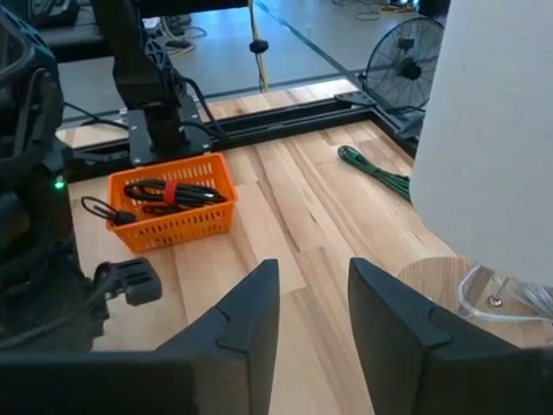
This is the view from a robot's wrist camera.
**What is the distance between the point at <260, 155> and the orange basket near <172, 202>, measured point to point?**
20 cm

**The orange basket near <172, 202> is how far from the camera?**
47 cm

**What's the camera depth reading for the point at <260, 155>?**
62 cm

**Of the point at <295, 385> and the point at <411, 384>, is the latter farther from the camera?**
nope

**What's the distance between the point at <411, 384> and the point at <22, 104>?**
26 cm

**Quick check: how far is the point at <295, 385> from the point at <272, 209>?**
24 cm

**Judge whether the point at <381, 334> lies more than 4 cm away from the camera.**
yep

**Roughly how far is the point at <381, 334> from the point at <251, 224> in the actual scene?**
42 cm

